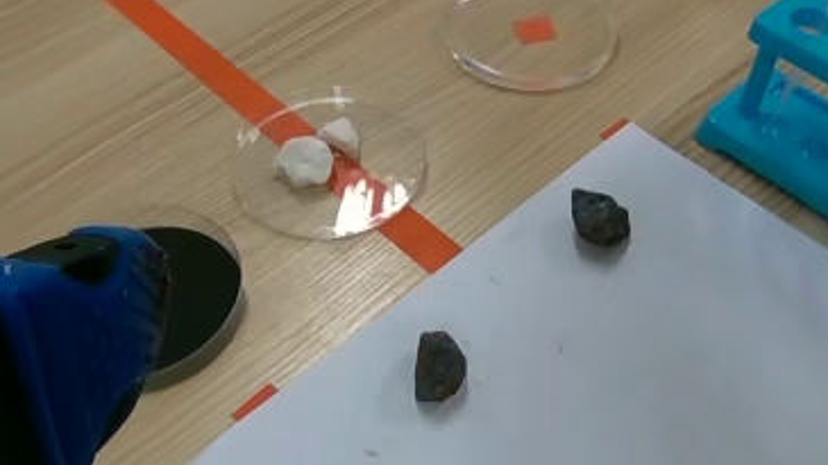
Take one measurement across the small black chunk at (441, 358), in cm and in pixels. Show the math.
Real size ≈ 2.6 cm
Edges: (441, 332), (441, 400)
Size in pixels = 400 − 332 = 68 px
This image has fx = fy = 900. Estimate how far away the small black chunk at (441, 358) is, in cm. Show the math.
Distance = focal length × real size ÷ size in pixels = 900 × 2.6 ÷ 68 = 34.4 cm
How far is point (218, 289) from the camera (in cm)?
37.3
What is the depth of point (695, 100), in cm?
44.6
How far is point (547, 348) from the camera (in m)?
0.360
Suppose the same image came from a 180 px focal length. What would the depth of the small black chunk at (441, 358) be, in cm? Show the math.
Distance = focal length × real size ÷ size in pixels = 180 × 2.6 ÷ 68 = 6.9 cm
